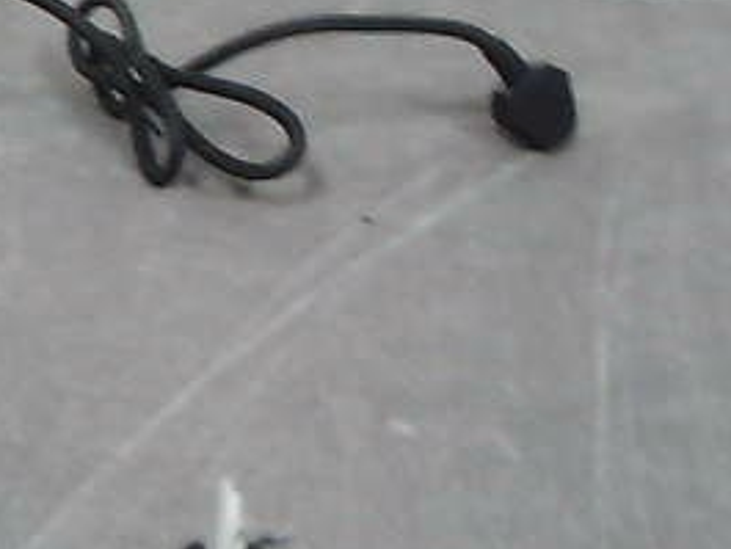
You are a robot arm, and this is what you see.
Query: From the camera's point of view, which is nearer: the point at column 172, row 321 or the point at column 213, row 37?
Result: It looks like the point at column 172, row 321 is nearer.
Query: distance camera the point at column 368, row 440
Result: Maybe 0.385 metres.
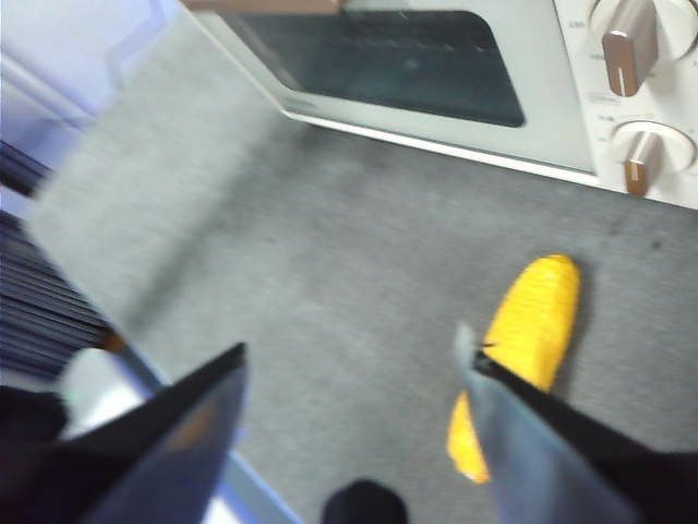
Query: From the camera's point of view, which is nearer: the corn at column 534, row 328 or the point at column 44, row 212?
Result: It looks like the corn at column 534, row 328 is nearer.
Query: distance camera the point at column 277, row 225
Result: Maybe 0.457 metres.
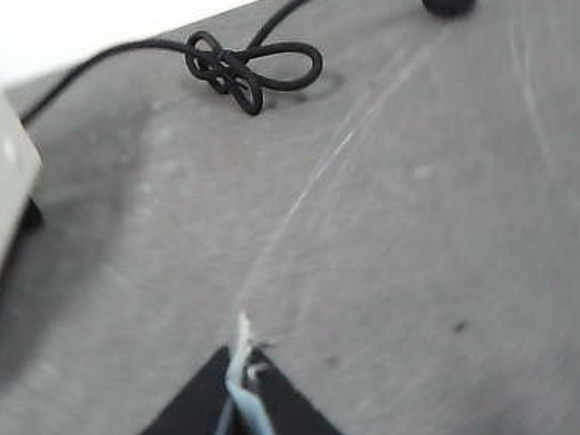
Query: From the camera's point of view, which is nearer: the point at column 574, row 106 or the point at column 246, row 3?
Result: It looks like the point at column 574, row 106 is nearer.
Query: distance camera the point at column 215, row 290
Result: Maybe 0.354 metres.
